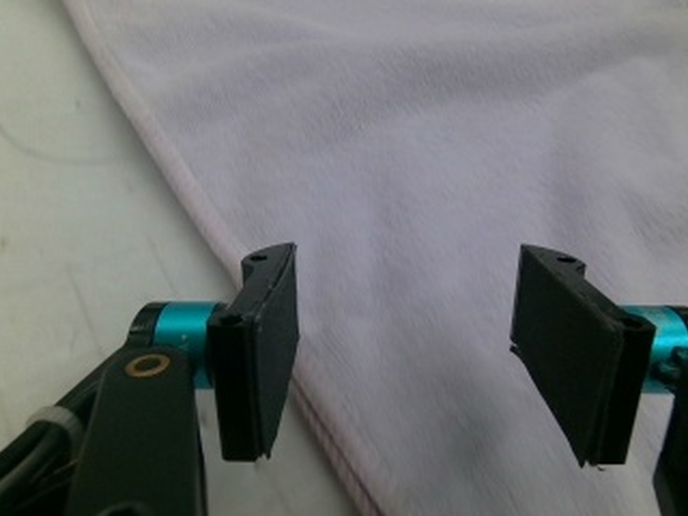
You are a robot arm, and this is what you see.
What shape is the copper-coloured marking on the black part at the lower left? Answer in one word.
Ring

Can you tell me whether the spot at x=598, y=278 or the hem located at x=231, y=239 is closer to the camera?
The hem located at x=231, y=239.

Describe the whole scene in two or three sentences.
A pale lavender, fuzzy cloth with a stitched edge lies over a whitish surface, which shows on the left. In the foreground, two black gripper fingers with teal fittings are held apart over the cloth. Dark cables are visible at the lower left.

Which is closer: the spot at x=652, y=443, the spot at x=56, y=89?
The spot at x=652, y=443.

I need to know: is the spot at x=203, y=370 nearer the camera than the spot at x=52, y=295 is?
Yes.

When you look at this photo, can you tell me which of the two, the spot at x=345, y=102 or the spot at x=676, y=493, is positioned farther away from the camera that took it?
The spot at x=345, y=102.

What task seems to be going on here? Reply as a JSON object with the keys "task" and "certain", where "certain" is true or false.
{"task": "handling a cloth, perhaps to grasp or fold it", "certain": false}

